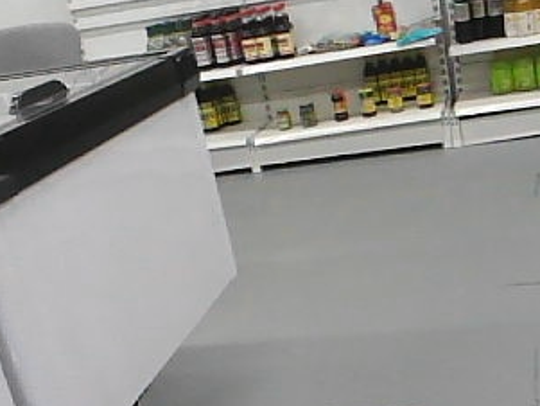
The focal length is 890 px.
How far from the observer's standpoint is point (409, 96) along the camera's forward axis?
13.331 feet

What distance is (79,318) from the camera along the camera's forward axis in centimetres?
139.3

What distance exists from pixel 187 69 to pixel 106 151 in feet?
1.278

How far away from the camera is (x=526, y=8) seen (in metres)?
3.732

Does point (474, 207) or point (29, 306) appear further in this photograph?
point (474, 207)

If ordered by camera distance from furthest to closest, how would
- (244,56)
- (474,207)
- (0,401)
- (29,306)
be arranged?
(244,56), (474,207), (29,306), (0,401)

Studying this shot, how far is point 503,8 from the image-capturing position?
3.815 m

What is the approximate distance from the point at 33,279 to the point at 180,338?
469mm

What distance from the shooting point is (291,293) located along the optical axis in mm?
2697

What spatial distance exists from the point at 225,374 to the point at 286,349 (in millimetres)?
176

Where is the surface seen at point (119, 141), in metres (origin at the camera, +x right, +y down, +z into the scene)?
(-0.256, -0.104, 1.567)

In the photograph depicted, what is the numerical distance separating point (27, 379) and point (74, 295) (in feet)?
0.561

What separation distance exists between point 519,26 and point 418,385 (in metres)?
2.231

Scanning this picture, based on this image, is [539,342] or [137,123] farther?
[539,342]

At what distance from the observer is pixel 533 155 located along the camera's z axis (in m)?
3.539

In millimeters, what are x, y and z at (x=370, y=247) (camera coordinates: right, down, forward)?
(333, 147, 2938)

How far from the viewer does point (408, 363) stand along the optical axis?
2.112 m

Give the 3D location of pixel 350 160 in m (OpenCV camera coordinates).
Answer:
(0.367, -0.192, 4.040)

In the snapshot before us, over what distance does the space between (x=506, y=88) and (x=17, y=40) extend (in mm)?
2068

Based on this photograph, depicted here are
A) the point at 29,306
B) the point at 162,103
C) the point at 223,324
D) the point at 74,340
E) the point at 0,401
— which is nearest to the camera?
the point at 0,401

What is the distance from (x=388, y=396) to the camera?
6.521 feet

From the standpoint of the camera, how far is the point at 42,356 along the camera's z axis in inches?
50.94

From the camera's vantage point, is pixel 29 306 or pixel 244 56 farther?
pixel 244 56
